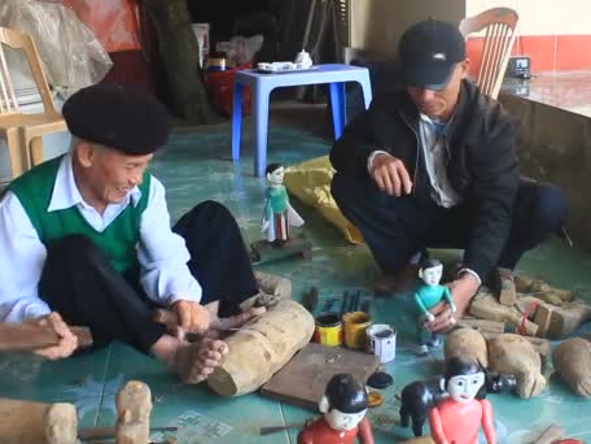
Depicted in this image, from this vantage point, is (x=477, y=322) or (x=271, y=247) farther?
(x=271, y=247)

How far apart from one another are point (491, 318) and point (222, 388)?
0.72 metres

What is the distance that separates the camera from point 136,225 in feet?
5.12

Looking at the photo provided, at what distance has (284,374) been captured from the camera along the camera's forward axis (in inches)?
63.0

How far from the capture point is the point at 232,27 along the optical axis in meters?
6.24

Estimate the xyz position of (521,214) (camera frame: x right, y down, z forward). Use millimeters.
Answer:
(629, -20, 1945)

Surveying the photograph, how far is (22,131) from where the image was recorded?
279 cm

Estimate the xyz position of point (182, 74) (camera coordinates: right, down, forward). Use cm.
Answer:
(-80, -105, 510)

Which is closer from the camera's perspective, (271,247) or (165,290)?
(165,290)

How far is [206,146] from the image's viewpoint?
4.30 m

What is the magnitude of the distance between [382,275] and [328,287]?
6.8 inches

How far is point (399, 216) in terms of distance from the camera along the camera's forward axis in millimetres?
2020

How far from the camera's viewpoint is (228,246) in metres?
1.70

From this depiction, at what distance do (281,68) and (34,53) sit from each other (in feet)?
4.03

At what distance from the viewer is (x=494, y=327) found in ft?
5.68

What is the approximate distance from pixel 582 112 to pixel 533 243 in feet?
2.32

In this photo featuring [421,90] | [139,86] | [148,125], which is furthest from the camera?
[139,86]

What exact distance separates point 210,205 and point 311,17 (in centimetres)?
402

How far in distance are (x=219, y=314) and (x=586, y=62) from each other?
2589 mm

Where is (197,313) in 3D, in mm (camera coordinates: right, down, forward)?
(-205, 192, 1504)

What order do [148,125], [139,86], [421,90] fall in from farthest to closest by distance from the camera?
[139,86], [421,90], [148,125]

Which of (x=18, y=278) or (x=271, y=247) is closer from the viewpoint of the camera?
(x=18, y=278)

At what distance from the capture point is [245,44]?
5.79m
